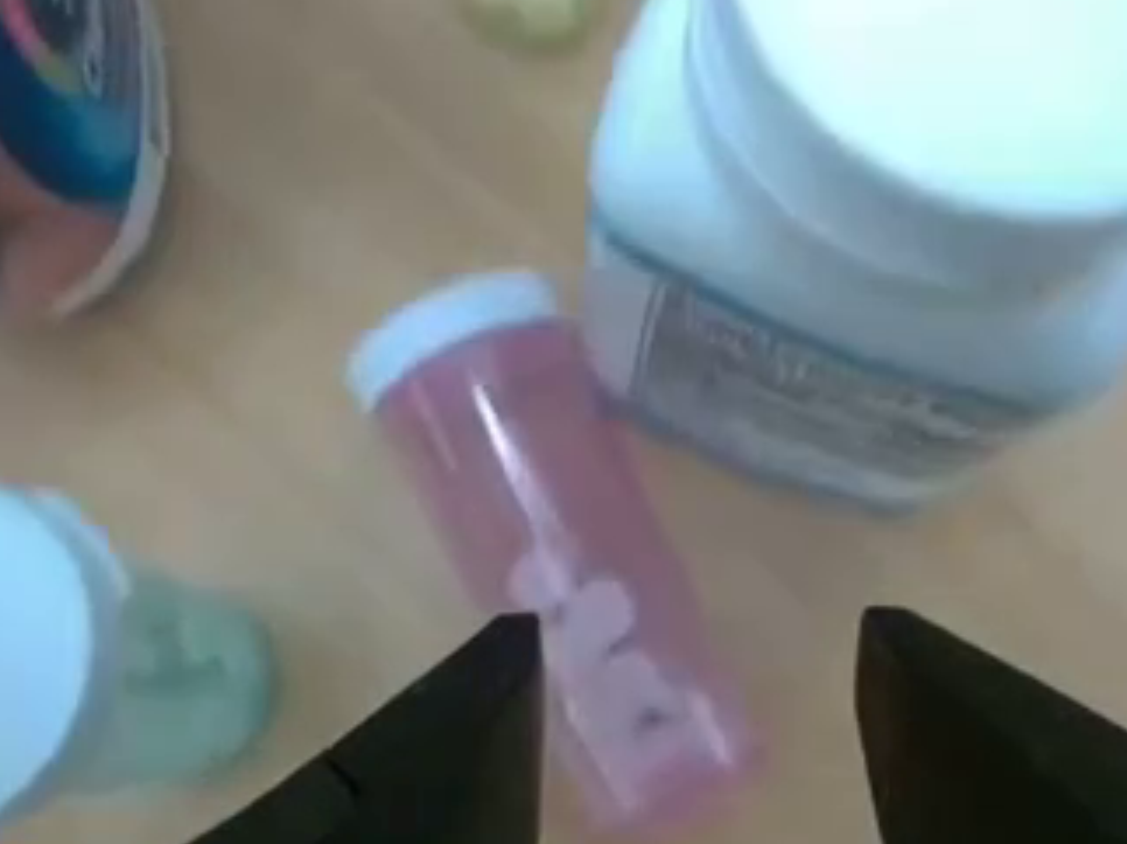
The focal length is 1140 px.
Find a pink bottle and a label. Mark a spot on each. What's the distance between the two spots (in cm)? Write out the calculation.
Pink bottle: at (470, 372), depth ≈ 13.8 cm
Label: at (820, 418), depth ≈ 11.2 cm
Difference in the image plane ≈ 3.8 cm
Depth difference = 13.8 - 11.2 = 2.6 cm
Distance = √(difference in the image plane² + depth difference²) = √(3.8² + 2.6²) = 4.6 cm
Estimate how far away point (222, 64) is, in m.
0.158
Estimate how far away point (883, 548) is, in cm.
14.6
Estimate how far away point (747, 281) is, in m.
0.089
